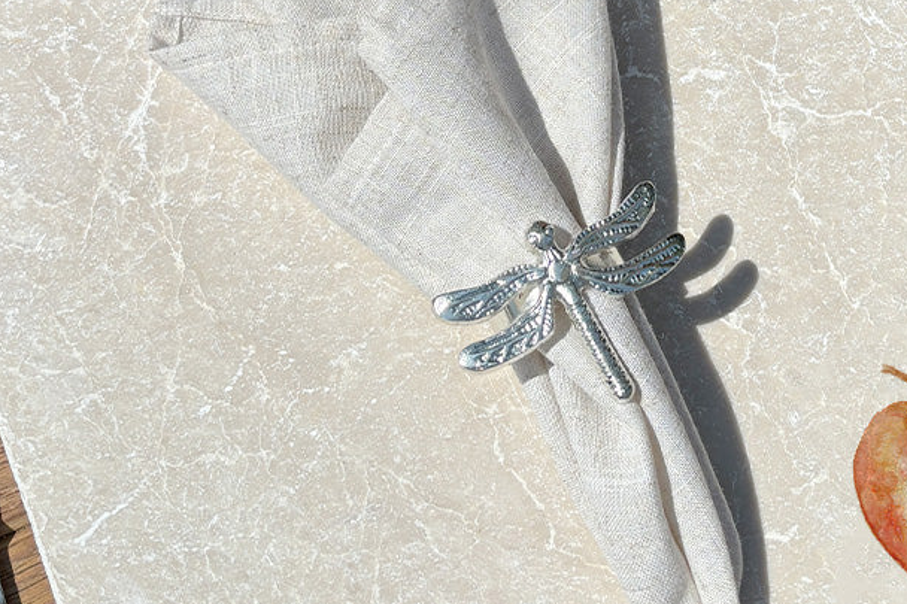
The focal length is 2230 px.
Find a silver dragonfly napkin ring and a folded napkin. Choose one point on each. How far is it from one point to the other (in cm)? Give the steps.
Silver dragonfly napkin ring: at (566, 288), depth ~ 64.2 cm
Folded napkin: at (475, 157), depth ~ 65.2 cm
Offset in the image plane ~ 4.6 cm
Depth offset = 65.2 - 64.2 = 1.0 cm
Total distance = sqrt(offset in the image plane**2 + depth offset**2) = sqrt(4.6**2 + 1.0**2) = 4.7 cm
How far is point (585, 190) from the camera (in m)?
0.664
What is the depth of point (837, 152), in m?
0.706
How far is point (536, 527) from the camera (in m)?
0.658
